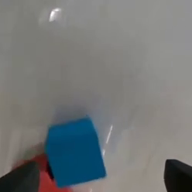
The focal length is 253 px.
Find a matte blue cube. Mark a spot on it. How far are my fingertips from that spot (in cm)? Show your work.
Where the fingertips would meet: at (108, 173), depth: about 10.9 cm
Matte blue cube: at (75, 151), depth: about 13.7 cm
Forward = object depth - fingertip depth = 13.7 - 10.9 = 2.8 cm
Right of the fingertips: about -1.5 cm
Down from the fingertips: about -0.8 cm
Distance = sqrt(forward^2 + right^2 + down^2) = sqrt(2.8^2 + (-1.5)^2 + (-0.8)^2) = 3.3 cm
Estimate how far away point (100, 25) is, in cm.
14.9
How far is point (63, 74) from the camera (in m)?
0.155
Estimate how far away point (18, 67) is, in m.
0.152
